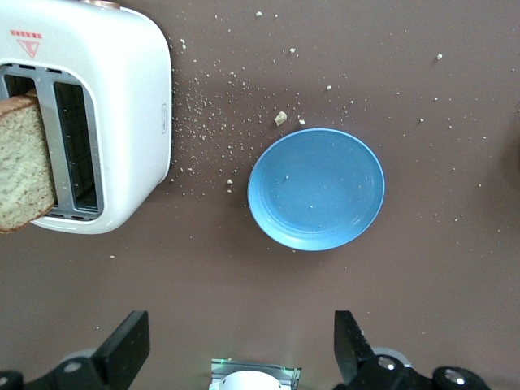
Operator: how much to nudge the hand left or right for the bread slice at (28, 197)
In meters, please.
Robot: Left 0.210 m.
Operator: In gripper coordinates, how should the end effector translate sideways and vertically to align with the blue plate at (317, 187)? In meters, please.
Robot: Right 0.092 m, up 0.052 m.
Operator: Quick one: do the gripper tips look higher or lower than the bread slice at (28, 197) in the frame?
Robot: Lower.
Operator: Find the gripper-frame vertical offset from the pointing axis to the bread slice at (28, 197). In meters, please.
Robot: Up 0.052 m.
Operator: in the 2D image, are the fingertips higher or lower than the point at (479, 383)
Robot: Higher.
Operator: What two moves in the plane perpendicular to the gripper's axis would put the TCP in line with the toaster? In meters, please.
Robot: Left 0.129 m, up 0.170 m.
